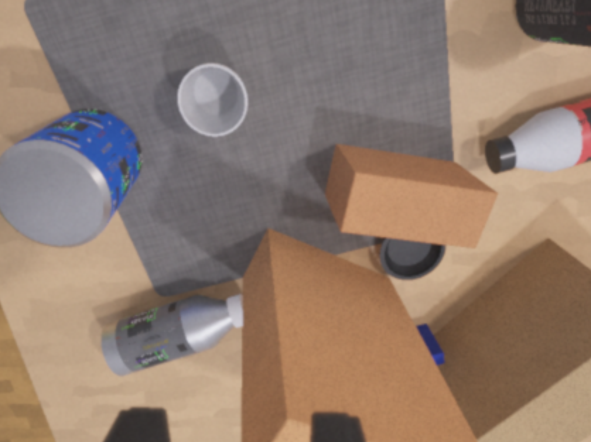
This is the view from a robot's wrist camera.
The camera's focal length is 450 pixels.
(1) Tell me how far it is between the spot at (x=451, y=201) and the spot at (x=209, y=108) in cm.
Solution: 20.5
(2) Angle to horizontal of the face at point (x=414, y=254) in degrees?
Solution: 1
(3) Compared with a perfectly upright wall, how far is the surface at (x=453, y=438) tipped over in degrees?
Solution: 0
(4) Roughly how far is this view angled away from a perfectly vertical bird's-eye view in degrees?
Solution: 25
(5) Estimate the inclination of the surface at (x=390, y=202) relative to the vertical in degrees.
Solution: 90
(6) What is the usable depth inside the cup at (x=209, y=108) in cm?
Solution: 4.0
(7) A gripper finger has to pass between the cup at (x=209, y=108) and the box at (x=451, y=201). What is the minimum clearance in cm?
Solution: 8.5
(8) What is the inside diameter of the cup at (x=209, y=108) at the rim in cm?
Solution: 4.7
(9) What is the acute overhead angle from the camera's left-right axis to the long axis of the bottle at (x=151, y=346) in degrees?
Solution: 17
